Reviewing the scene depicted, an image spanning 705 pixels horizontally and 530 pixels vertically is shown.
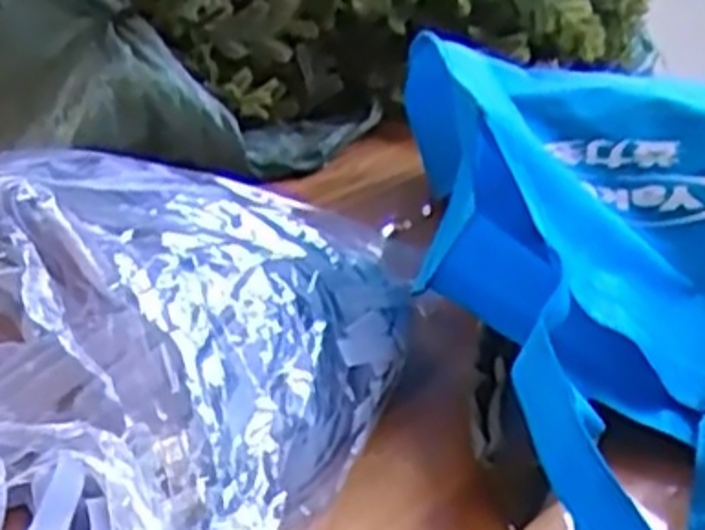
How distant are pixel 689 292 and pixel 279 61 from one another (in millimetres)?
351

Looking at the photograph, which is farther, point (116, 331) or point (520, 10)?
point (520, 10)

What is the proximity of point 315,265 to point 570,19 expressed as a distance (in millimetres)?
425

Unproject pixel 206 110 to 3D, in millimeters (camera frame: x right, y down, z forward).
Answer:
(-96, -101, 696)

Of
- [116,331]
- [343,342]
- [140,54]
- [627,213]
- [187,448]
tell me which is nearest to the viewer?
[187,448]

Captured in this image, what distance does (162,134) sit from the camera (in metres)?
0.695

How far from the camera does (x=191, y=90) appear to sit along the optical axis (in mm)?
700

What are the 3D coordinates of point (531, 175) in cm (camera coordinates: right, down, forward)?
(8.9, -4.4, 53.4)

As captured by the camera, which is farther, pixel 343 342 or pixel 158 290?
pixel 343 342

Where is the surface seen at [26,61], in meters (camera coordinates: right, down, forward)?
(-0.229, -0.142, 0.741)

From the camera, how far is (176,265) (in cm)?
44.3

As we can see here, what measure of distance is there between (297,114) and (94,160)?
0.895ft

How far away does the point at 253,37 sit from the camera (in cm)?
77.6

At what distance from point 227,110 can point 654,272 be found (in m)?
0.296

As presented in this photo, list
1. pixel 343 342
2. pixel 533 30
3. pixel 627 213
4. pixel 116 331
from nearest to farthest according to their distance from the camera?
pixel 116 331, pixel 343 342, pixel 627 213, pixel 533 30

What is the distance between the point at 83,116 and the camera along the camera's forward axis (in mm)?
692

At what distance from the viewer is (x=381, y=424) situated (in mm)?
504

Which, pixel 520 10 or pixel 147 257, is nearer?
pixel 147 257

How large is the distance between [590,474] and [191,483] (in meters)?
0.179

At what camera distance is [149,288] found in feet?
1.386

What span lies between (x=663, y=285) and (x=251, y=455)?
0.958ft

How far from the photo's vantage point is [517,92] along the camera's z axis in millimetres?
684

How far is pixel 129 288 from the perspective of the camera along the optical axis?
1.358 ft
